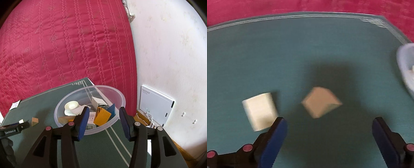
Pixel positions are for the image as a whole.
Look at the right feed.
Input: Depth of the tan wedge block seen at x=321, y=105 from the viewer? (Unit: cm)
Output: 18.2 centimeters from the camera.
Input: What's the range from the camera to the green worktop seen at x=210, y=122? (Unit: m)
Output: 0.157 meters, roughly.
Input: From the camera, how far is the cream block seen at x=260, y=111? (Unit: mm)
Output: 156 millimeters, roughly.
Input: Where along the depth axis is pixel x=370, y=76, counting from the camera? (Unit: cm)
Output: Around 22.1 centimeters.
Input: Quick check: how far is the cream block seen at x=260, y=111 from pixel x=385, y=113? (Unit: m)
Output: My estimate is 0.159 meters.
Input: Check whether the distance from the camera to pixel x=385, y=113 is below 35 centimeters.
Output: yes
